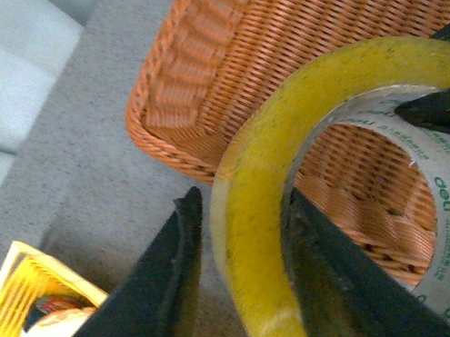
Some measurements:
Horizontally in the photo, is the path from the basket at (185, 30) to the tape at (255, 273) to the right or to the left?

Right.

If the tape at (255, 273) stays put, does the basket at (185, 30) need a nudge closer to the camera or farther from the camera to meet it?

Closer.

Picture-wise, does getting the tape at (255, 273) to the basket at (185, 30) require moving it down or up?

Up.

